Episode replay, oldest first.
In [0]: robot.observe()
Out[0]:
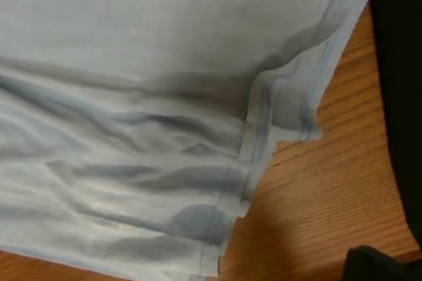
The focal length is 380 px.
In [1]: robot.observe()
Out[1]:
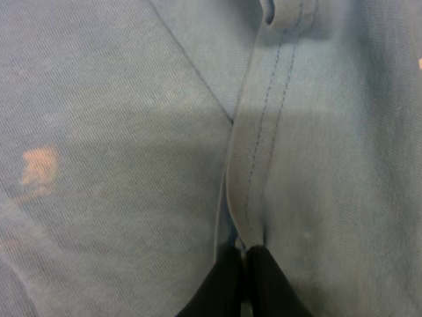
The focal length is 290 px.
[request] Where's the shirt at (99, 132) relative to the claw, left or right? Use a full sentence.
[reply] To line up with the shirt at (99, 132), the gripper must shift left.
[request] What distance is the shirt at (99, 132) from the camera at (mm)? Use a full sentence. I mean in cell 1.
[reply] From where the picture was taken, the shirt at (99, 132) is about 105 mm away.
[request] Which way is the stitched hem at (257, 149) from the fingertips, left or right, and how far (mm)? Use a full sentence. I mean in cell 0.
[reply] I need to move sideways to line up with the stitched hem at (257, 149), and the move is 74 mm to the right.
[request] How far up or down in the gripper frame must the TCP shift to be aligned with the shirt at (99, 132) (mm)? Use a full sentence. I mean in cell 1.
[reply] In the gripper's own frame, the shirt at (99, 132)'s up/down displacement from the approach line is 36 mm up.
